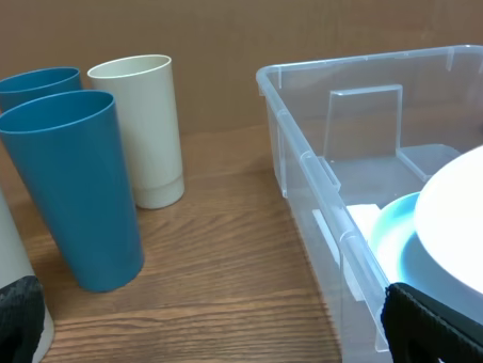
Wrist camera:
Q1. Does moving the blue cup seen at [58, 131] to the image centre require increasing its x-coordinate?
A1. yes

Q2. Would the blue cup be in the half of this photo touching the neighbouring image if the neighbour went on the right?
A2. no

